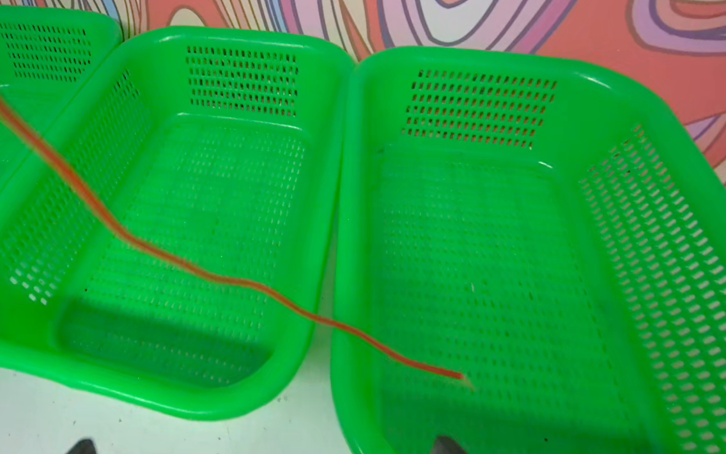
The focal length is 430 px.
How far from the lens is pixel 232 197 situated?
43.3cm

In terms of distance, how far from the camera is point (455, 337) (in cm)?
37.5

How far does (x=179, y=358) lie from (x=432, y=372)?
199 mm

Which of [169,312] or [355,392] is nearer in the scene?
[355,392]

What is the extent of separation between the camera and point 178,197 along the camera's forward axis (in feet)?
1.389

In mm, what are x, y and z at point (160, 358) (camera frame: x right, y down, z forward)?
(-167, 102, 327)

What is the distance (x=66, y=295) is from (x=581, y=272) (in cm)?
45.8

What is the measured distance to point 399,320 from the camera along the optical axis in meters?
0.376

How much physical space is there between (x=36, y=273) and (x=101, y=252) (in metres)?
0.066

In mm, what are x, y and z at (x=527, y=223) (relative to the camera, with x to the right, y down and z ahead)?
(147, -4, 458)

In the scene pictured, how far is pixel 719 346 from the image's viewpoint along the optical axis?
34.1 cm

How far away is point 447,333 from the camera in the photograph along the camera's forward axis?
0.376 m

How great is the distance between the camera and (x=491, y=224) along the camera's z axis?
1.479 feet

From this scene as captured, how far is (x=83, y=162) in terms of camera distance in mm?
361

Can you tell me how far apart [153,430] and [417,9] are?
434mm

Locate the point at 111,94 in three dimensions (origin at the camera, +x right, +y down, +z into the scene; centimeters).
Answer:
(-26.0, -12.9, 39.5)

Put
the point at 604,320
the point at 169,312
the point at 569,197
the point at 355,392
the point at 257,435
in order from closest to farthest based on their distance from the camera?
the point at 355,392, the point at 257,435, the point at 169,312, the point at 604,320, the point at 569,197

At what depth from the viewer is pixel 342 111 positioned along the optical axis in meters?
0.383

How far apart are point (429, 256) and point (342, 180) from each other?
0.132 metres

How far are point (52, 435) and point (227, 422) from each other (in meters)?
0.135

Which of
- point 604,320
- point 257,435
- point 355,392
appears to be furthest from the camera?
point 604,320

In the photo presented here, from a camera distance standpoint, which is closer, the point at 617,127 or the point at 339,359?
the point at 339,359

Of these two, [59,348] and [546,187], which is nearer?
[59,348]
